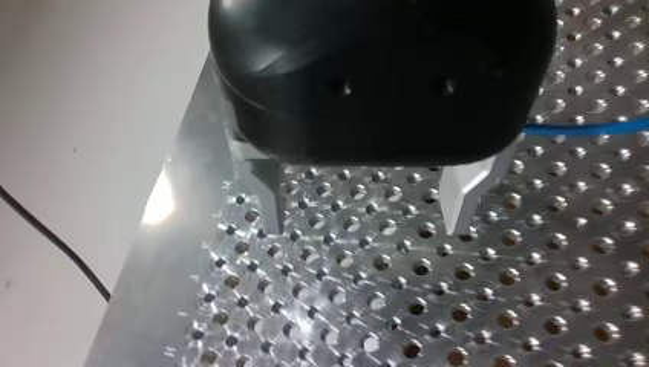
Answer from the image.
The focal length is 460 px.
Q: Compute the depth of pixel (215,306) in camera coordinates.
A: 0.250 m
Q: Of pixel (613,141) and pixel (187,179), which has the smaller depth?
A: pixel (613,141)
Q: What depth does the camera see pixel (161,328) at?
A: 0.251 m
Q: How far back from the lens is pixel (199,294)?
A: 0.255 m
Q: Compute the depth of pixel (308,344) in camera coordinates.
A: 0.229 m
Q: how far away is pixel (187,179) from pixel (372,253)
A: 0.129 m
